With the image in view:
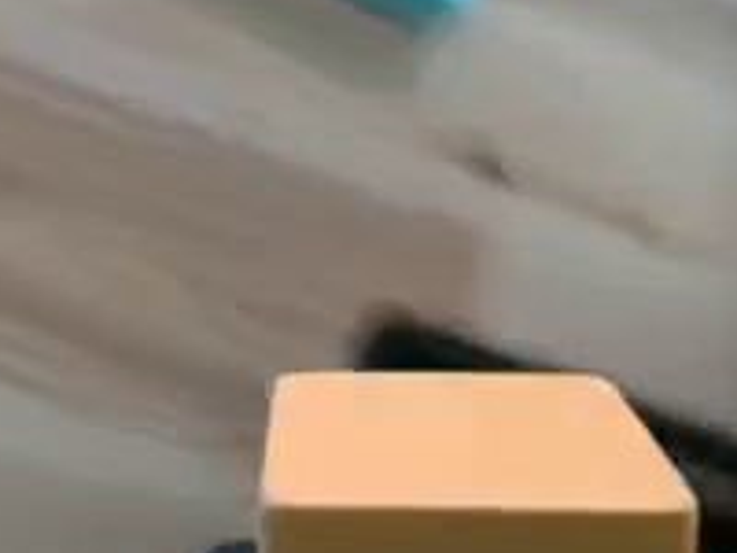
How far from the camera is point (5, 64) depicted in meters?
0.25

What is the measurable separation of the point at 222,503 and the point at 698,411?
0.387 feet

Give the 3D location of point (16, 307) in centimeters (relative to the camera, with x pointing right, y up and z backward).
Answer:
(-6.9, -0.6, -23.3)

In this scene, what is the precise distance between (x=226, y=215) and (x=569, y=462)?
17.7 centimetres

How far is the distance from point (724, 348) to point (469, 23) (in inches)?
3.89

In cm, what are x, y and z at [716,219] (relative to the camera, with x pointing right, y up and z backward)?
(8.6, 1.3, -30.3)

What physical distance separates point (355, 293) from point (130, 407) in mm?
56

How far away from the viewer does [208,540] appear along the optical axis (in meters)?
0.23

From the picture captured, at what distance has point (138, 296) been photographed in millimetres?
243

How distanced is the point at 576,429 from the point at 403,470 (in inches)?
0.68

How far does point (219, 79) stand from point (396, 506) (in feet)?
0.65

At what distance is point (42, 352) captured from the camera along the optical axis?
0.23 meters

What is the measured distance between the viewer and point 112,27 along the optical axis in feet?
0.84

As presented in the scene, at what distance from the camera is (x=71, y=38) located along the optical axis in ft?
0.83

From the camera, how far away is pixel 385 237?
0.878ft

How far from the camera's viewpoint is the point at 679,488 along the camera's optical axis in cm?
8.3

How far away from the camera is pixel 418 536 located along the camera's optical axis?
78 millimetres

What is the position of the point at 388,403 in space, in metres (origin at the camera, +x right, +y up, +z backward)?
(0.002, -0.011, -0.099)
